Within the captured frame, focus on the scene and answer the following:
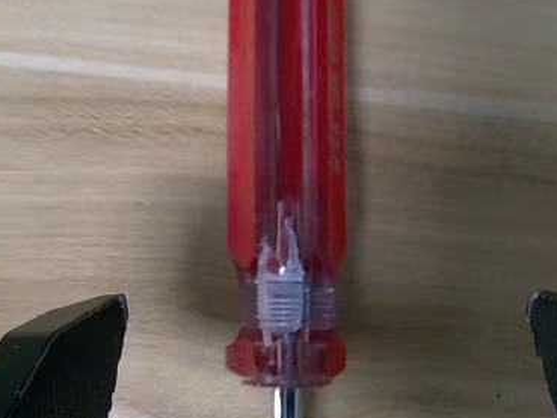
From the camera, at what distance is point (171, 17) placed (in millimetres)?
138

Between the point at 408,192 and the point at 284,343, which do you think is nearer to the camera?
the point at 284,343

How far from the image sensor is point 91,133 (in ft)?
0.44

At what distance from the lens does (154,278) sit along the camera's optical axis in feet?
0.42

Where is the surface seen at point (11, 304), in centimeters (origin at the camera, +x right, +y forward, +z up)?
(-5.8, 12.7, -2.1)

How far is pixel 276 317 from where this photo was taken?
0.367ft

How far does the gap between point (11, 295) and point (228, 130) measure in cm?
5.9

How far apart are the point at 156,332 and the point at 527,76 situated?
10.1 cm

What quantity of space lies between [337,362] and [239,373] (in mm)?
19

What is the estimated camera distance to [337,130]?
0.409 feet

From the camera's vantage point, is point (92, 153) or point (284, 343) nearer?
point (284, 343)

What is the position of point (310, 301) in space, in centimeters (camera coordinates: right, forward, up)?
(0.6, 11.4, -1.8)

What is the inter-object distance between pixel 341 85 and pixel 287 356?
5.8 cm

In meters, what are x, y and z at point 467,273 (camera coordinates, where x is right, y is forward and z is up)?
(0.041, 0.129, -0.014)

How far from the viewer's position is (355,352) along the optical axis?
0.409 feet

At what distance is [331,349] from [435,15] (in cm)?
8.0

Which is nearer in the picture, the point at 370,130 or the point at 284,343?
the point at 284,343

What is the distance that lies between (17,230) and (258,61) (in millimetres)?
64

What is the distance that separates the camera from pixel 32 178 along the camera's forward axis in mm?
132

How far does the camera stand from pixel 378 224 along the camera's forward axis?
13.1 cm

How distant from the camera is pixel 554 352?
9.3 centimetres
